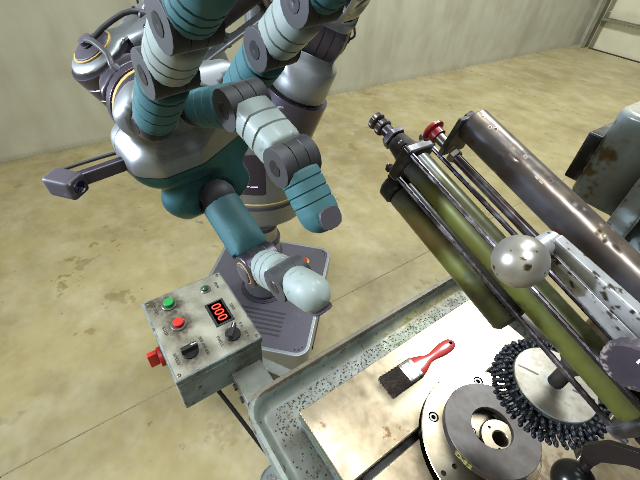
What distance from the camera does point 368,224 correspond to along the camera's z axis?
2535 mm

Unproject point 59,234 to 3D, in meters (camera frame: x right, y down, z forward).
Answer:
(-1.579, -0.033, 2.259)

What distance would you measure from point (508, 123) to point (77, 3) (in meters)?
3.916

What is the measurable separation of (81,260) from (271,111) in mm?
2318

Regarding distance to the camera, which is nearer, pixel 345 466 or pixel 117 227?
pixel 345 466

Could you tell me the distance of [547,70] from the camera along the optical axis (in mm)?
5449

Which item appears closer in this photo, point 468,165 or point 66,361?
point 468,165

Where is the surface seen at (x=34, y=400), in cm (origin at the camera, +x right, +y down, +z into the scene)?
(-117.8, 66.2, 153.7)

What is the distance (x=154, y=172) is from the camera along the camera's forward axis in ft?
1.032

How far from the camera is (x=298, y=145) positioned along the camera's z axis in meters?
0.217

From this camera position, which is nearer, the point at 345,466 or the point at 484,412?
the point at 345,466

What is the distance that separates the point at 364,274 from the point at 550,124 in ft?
10.516

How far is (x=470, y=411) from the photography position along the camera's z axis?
742mm

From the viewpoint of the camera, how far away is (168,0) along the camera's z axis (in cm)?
14.6

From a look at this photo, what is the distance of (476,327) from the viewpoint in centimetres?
95.9

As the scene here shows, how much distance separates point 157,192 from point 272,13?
267.5 cm

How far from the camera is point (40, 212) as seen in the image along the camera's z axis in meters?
2.394

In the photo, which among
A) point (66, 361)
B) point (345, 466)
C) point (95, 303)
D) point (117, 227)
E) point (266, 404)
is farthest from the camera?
point (117, 227)

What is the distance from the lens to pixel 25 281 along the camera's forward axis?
1.981 m

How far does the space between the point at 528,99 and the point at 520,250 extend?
521.9 centimetres

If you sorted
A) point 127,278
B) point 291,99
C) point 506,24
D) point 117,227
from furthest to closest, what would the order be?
point 506,24 > point 117,227 > point 127,278 > point 291,99

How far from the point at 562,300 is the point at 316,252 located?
1.580m

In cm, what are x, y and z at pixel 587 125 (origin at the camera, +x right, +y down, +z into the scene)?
(290.9, -124.5, 405.2)
